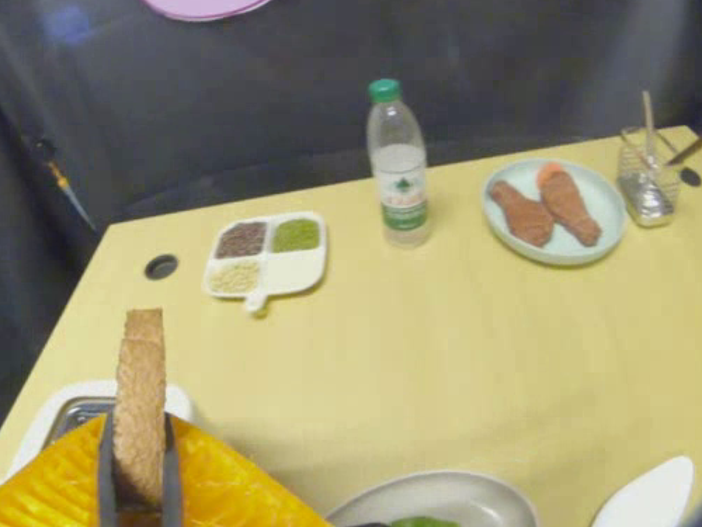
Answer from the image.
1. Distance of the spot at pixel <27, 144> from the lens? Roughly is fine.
666 mm
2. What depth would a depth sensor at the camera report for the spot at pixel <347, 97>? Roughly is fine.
771 mm
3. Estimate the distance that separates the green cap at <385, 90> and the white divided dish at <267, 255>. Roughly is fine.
291 mm
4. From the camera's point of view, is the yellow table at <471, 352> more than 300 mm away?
Yes
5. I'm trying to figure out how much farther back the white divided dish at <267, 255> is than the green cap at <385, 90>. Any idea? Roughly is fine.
135 mm
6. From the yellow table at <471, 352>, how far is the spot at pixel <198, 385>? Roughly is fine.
302 mm
